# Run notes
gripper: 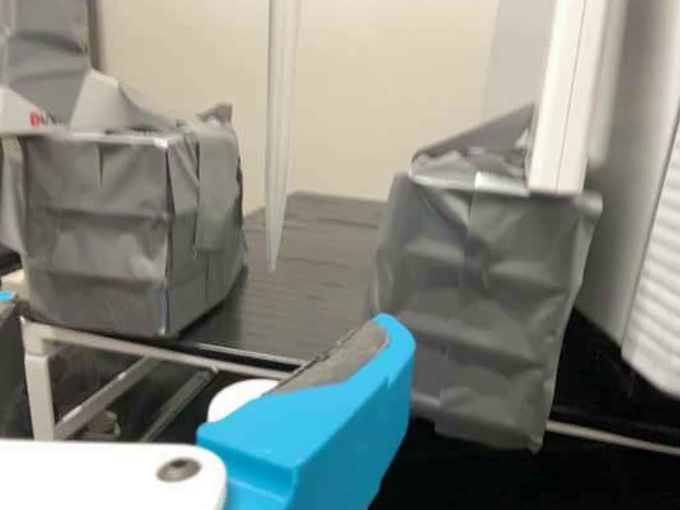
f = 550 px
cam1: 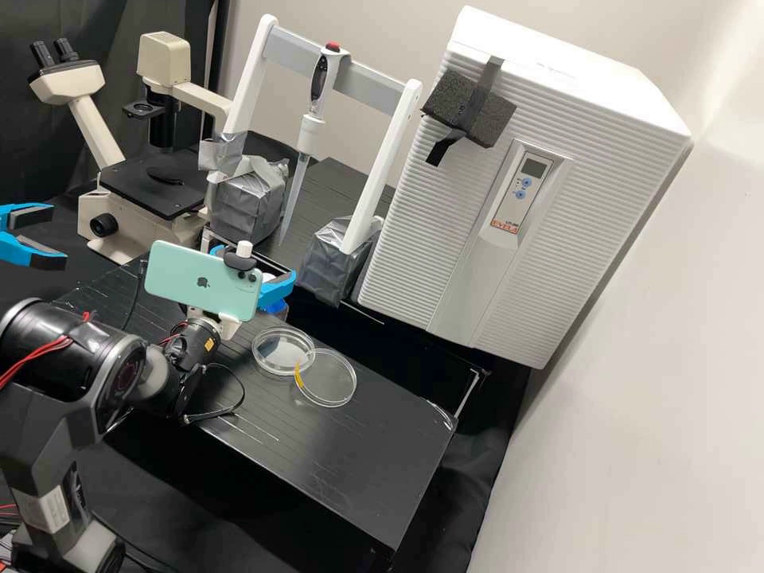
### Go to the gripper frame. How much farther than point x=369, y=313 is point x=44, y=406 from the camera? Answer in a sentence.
From the viewpoint, point x=44, y=406 is farther than point x=369, y=313 by approximately 0.10 m.

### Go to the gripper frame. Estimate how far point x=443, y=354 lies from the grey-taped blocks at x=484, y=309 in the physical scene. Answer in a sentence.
The 3D distance between the grey-taped blocks at x=484, y=309 and point x=443, y=354 comes to 0.03 m.

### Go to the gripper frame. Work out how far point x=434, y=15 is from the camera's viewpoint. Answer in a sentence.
Point x=434, y=15 sits 0.85 m from the camera.

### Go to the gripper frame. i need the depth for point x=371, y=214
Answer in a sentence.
The z-distance from the camera to point x=371, y=214 is 0.68 m.

